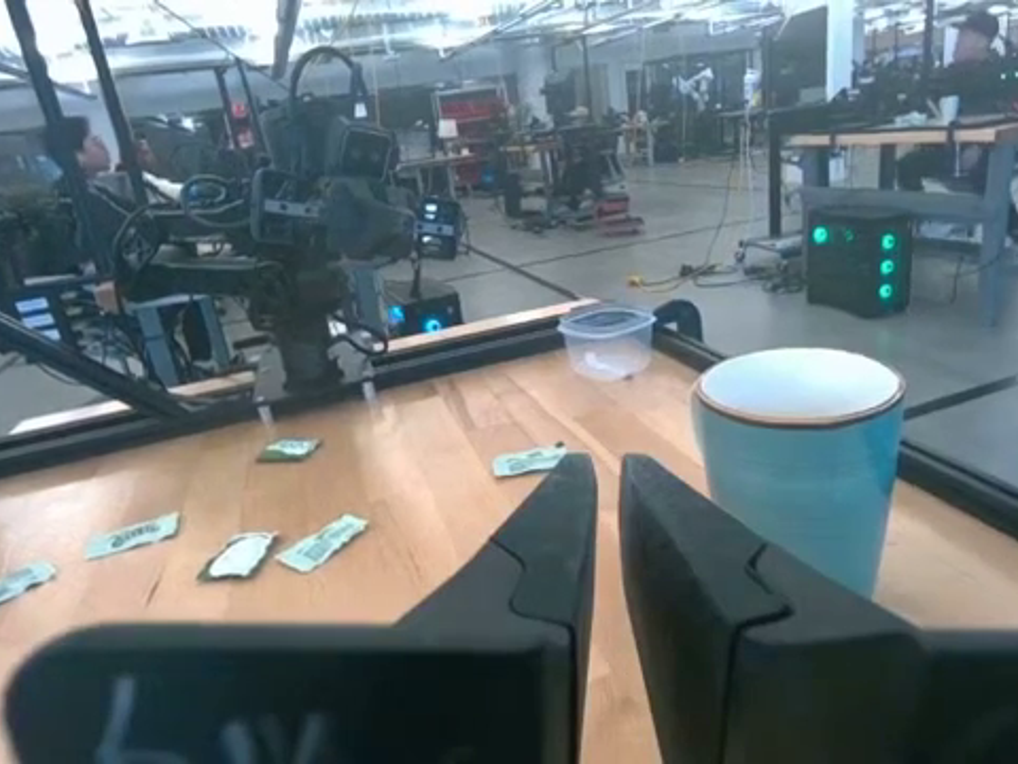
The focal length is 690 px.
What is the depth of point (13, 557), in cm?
51.7
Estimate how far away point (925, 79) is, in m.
3.119
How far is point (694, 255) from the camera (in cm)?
433.5
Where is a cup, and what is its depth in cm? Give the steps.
Pixel: (798, 406)
Endpoints: (700, 447), (894, 479)
Span in pixels = √((894 - 700)² + (479 - 447)²) = 197 px
Physical span ≈ 8.8 cm
Distance from the camera = focal length × physical span / span in pixels = 690 × 8.8 / 197 = 30.8 cm
